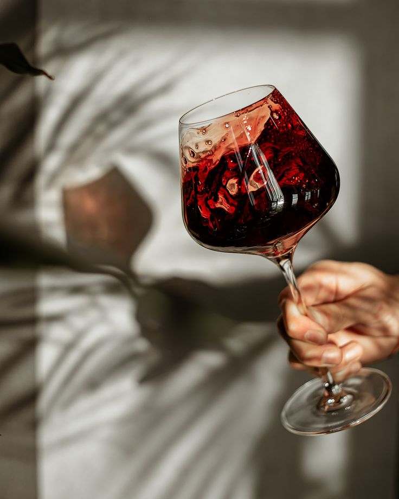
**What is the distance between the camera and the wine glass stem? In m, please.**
0.519 meters.

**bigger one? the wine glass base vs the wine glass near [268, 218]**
The wine glass.

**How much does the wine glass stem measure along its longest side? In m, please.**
0.101 meters.

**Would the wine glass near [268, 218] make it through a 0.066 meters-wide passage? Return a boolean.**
False

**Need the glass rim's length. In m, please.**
0.062 meters.

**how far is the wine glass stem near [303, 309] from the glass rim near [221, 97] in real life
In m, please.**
0.153 meters.

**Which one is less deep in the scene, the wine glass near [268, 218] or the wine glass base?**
The wine glass.

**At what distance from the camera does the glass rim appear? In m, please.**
0.473 meters.

